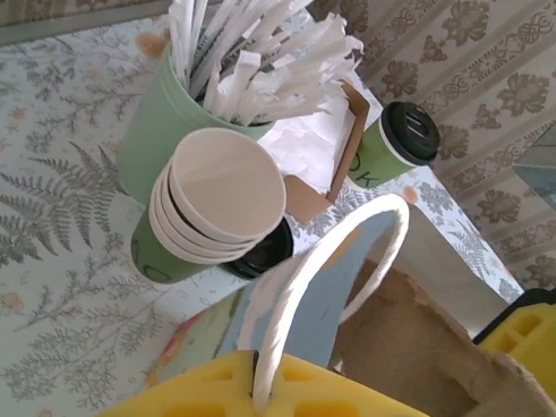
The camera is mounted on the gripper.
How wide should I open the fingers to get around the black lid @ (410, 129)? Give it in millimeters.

Just about 85 millimeters.

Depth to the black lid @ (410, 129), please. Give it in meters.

Roughly 0.527 meters.

